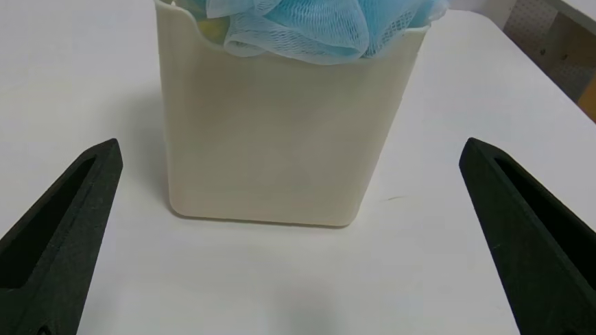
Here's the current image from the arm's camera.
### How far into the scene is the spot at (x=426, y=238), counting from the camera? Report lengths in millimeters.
269 mm

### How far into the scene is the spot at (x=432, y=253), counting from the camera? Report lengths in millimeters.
260 mm

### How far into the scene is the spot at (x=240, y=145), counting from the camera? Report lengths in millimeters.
215 mm

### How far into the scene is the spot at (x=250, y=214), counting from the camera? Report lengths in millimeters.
250 mm

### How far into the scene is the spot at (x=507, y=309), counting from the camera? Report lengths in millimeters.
237 mm

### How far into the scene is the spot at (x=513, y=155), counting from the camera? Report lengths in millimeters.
358 mm

